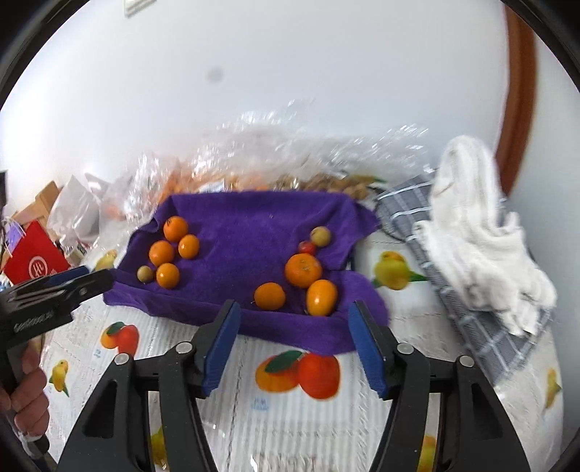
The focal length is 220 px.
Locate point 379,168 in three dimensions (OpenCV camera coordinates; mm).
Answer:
(129, -121, 309)

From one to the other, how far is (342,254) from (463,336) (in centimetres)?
17.7

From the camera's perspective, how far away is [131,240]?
29.4cm

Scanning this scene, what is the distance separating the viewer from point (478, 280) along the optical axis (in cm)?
18.5

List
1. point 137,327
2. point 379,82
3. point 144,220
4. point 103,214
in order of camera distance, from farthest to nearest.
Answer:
point 103,214 → point 144,220 → point 379,82 → point 137,327

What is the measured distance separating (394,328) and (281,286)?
138 millimetres

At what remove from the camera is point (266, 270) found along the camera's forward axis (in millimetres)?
277

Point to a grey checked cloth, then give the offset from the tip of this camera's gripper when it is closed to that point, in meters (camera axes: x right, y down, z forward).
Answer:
[471, 312], offset (0.197, 0.036, 0.055)

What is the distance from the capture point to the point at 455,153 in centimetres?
23.1

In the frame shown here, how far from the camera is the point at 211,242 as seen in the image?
0.319 meters

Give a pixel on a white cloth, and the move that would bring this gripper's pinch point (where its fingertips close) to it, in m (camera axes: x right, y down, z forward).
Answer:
[475,225], offset (0.206, -0.062, 0.065)

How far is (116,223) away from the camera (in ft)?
1.292

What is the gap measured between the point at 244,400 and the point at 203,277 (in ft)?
0.542

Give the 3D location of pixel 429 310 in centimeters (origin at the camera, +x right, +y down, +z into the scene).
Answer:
(15.8, 7.4, 22.2)

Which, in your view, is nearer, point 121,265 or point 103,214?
point 121,265

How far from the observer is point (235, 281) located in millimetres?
270

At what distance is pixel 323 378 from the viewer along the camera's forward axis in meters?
0.188

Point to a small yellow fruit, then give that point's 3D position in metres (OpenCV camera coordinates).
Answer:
(320, 236), at (0.032, -0.014, 0.280)

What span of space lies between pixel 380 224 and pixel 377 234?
2.3 cm

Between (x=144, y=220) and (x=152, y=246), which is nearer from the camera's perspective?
(x=152, y=246)

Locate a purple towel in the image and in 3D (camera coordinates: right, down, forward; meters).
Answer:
[254, 225], at (-0.061, -0.034, 0.337)
